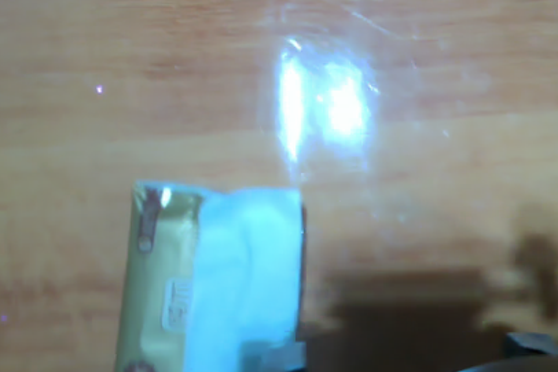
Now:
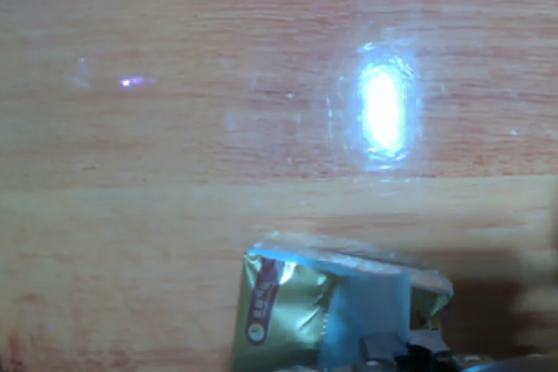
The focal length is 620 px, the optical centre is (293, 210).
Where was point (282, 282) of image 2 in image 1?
[163, 204]
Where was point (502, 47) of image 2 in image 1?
[340, 23]
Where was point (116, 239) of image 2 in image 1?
[42, 188]
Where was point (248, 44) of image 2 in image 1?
[143, 27]
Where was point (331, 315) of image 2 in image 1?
[200, 225]
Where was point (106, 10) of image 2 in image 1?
[28, 3]
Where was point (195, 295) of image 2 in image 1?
[108, 231]
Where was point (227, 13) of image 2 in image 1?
[125, 2]
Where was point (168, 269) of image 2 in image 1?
[85, 211]
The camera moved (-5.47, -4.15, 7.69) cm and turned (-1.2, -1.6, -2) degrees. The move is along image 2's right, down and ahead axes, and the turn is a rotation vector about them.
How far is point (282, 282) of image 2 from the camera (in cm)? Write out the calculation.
Match in image 1: (163, 204)
Lens distortion: small
With the camera's turn undone = (163, 204) rotated by (1.2, 1.6, 2) degrees = (181, 187)
Disparity in x = 181 - 282 = -101 px
Pixels from centre = 181 - 293 = -112 px
Depth = (focal length × move right - pixels from centre × move ahead) / disparity = (620 × (-5.47) - (-112) × 7.69) / (-101) = (-3391.4 - (-861.28)) / (-101) = -2530.12 / (-101) = 25.1 cm
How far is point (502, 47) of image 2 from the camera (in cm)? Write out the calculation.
Match in image 1: (340, 23)
Lens distortion: small
With the camera's turn undone = (340, 23) rotated by (1.2, 1.6, 2) degrees = (365, 10)
Disparity in x = 365 - 502 = -137 px
Pixels from centre = 365 - 293 = 72 px
Depth = (focal length × move right - pixels from centre × move ahead) / disparity = (620 × (-5.47) - 72 × 7.69) / (-137) = (-3391.4 - 553.68) / (-137) = -3945.08 / (-137) = 28.8 cm
